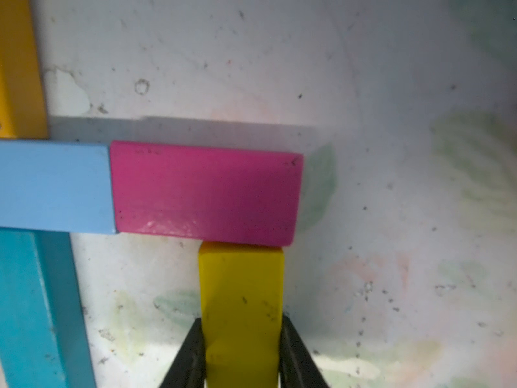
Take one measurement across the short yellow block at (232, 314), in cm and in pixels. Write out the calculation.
Real size ≈ 2.9 cm
Edges: (202, 314), (281, 314)
Size in the image = 281 - 202 = 79 px
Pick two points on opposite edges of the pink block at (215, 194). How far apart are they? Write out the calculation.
Real size ≈ 5.9 cm
Edges: (112, 187), (298, 200)
Size in the image = √((298 - 112)² + (200 - 187)²) = 186 px
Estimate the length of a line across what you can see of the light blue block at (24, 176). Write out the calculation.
Real size ≈ 2.8 cm
Edges: (22, 227), (27, 140)
Size in the image = √((27 - 22)² + (227 - 140)²) = 87 px
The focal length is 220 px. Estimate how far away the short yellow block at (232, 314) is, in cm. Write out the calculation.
Distance from the camera = focal length · real size / size in the image = 220 · 2.9 / 79 = 8.1 cm
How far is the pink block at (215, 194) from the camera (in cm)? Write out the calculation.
Distance from the camera = focal length · real size / size in the image = 220 · 5.9 / 186 = 7.0 cm
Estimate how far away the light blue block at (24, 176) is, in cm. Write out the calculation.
Distance from the camera = focal length · real size / size in the image = 220 · 2.8 / 87 = 7.1 cm
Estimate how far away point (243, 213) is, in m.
0.069
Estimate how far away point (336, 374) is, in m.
0.099
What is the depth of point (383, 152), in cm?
7.6
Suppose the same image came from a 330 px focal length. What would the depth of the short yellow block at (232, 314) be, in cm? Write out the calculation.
Distance from the camera = focal length · real size / size in the image = 330 · 2.9 / 79 = 12.1 cm
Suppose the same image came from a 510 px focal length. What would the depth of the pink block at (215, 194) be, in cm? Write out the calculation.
Distance from the camera = focal length · real size / size in the image = 510 · 5.9 / 186 = 16.2 cm
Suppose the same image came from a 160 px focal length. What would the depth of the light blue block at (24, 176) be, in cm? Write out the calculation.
Distance from the camera = focal length · real size / size in the image = 160 · 2.8 / 87 = 5.1 cm
